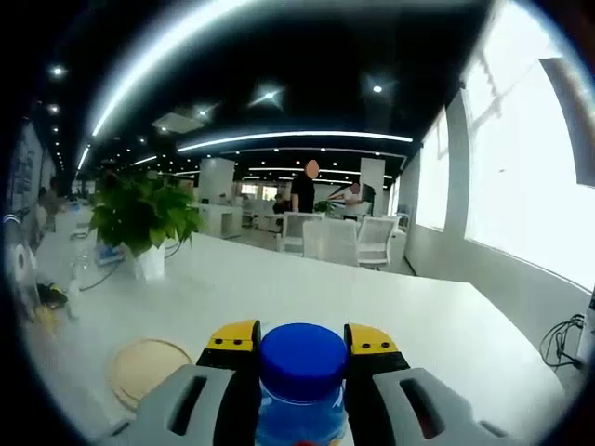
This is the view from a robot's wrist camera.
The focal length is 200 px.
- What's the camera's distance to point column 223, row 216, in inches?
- 167.4 inches
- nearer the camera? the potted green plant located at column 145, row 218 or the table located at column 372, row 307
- The potted green plant
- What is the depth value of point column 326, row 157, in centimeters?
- 511.4 centimeters
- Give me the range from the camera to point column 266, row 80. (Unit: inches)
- 91.5 inches
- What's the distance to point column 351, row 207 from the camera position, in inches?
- 154.2 inches
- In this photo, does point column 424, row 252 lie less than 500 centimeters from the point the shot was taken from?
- Yep
